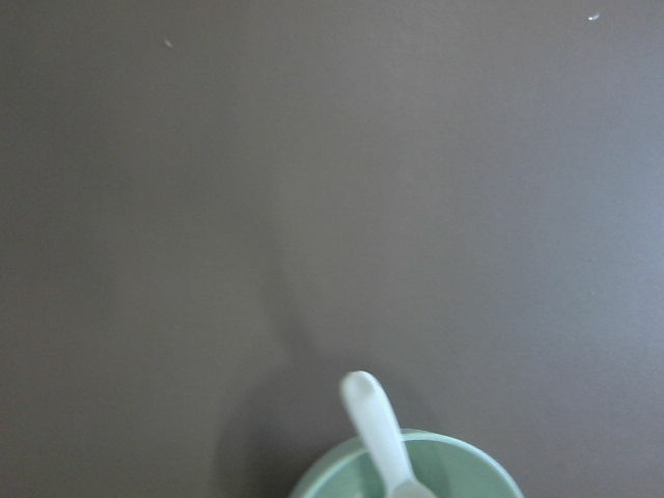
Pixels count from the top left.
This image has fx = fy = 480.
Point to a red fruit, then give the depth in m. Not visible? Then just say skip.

skip

Distance of the spot at (597, 424) from camera < 0.67 meters? (Y/N)

Y

What depth does the camera see the handle at? Not visible? Then just say skip.

0.252 meters

